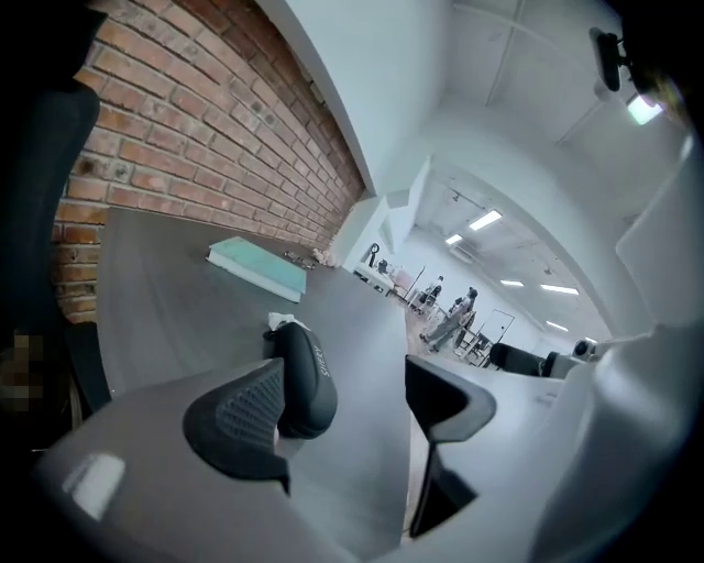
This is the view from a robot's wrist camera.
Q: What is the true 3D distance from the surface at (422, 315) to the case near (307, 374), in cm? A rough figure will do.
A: 550 cm
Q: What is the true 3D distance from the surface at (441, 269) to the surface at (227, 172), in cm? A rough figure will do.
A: 578 cm
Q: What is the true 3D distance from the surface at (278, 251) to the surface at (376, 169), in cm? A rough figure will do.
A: 93 cm
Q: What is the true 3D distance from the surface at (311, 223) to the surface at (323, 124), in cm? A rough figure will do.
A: 59 cm
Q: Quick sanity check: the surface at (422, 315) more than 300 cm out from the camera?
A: Yes
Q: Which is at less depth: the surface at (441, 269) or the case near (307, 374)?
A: The case near (307, 374)
